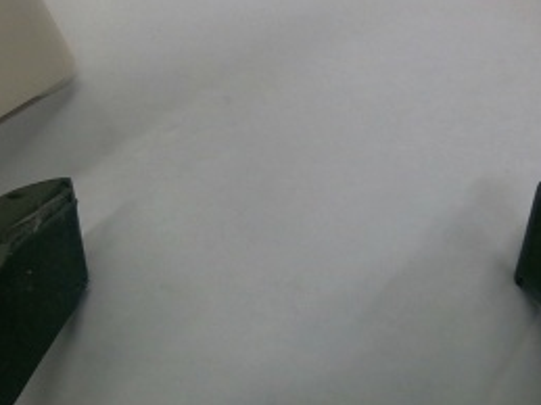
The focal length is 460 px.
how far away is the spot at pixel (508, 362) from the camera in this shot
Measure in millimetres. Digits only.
90
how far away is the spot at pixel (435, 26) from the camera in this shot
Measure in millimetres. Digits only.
127
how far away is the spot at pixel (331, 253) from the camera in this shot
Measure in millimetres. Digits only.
98
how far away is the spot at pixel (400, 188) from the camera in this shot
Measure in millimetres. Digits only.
105
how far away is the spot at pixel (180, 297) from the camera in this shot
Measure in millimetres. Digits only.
93
